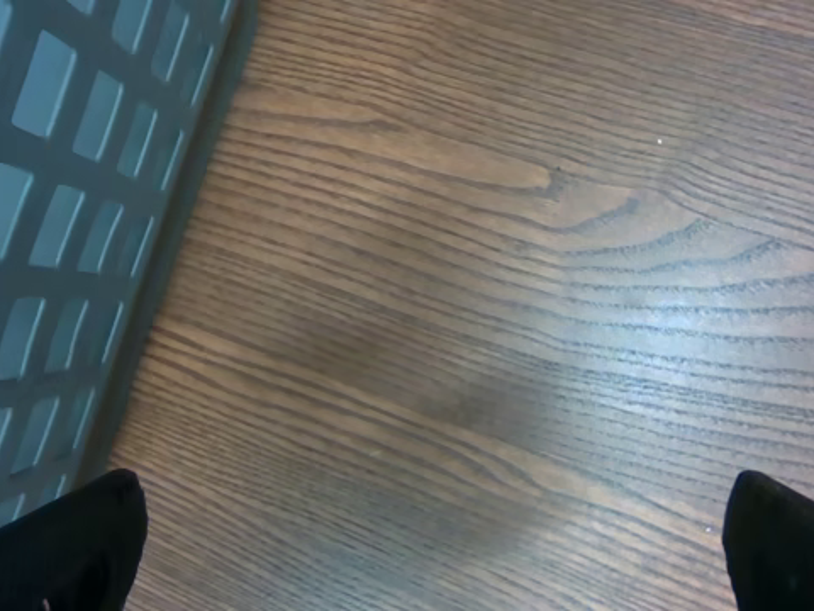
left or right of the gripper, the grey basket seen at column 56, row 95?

left

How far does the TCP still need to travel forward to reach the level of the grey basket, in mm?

90

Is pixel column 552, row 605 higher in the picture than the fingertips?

no

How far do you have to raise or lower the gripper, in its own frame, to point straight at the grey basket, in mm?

58 up

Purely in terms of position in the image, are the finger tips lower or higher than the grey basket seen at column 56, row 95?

lower

